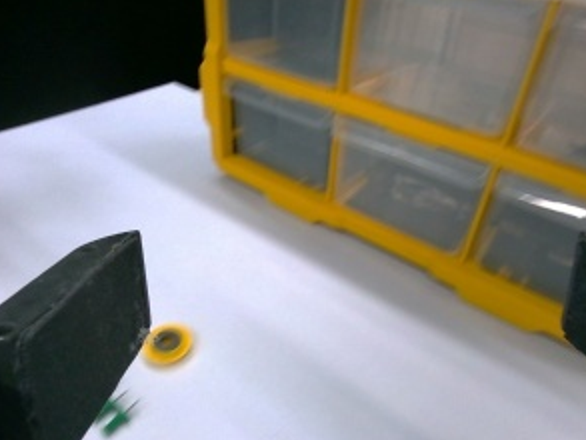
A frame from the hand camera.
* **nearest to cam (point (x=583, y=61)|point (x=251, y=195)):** point (x=583, y=61)
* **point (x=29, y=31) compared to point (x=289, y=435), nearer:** point (x=289, y=435)
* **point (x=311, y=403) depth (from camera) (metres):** 0.247
